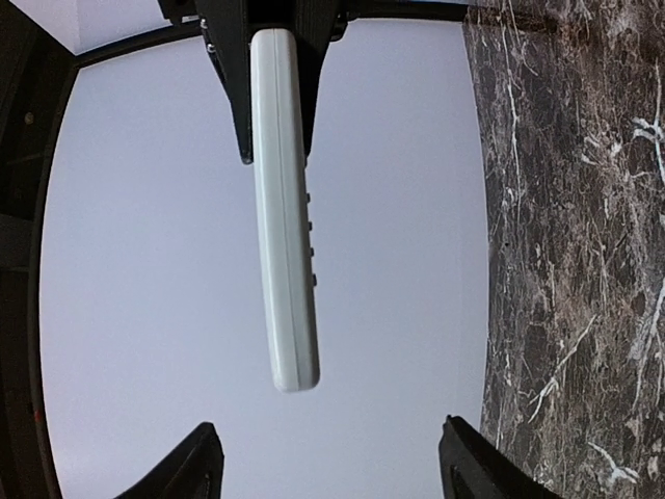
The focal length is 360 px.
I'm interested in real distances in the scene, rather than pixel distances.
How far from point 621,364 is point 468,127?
493 millimetres

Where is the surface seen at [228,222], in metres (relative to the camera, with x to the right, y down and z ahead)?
(-0.168, -0.049, 0.611)

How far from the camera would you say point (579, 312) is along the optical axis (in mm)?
255

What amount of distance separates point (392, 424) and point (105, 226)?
0.67 metres

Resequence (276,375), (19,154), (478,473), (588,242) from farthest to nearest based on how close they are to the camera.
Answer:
(19,154) > (588,242) > (276,375) > (478,473)

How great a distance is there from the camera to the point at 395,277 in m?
0.57

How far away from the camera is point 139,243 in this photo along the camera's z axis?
62.9 cm

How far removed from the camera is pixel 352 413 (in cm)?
55.1

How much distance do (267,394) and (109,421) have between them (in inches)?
14.73

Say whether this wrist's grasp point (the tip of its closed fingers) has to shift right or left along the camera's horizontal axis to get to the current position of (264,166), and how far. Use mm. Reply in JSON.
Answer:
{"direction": "left", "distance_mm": 21}

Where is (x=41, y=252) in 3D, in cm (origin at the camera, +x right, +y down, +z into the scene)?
(-67.3, 0.3, 66.4)

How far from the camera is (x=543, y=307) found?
0.32m

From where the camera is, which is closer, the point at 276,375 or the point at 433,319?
the point at 276,375

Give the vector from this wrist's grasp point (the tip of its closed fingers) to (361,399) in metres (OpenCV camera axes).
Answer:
(0.059, 0.191, 0.459)

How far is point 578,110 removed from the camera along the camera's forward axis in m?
0.24

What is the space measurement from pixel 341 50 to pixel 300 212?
2.099 feet

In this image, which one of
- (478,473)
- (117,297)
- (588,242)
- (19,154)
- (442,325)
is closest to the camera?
(478,473)

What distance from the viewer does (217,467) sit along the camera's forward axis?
3.48 inches

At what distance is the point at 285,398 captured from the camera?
0.57 metres

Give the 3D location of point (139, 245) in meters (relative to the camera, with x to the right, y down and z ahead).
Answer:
(-0.356, -0.010, 0.629)

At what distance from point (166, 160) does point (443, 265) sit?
21.58 inches

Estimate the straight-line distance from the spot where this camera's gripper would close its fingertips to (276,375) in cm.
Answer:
3.1

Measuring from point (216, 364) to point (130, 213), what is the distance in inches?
13.44

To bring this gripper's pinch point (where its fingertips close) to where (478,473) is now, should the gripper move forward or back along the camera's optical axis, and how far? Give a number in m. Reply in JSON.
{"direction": "back", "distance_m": 0.028}

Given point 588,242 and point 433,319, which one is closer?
point 588,242

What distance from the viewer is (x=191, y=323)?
60.0cm

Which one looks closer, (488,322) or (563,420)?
(563,420)
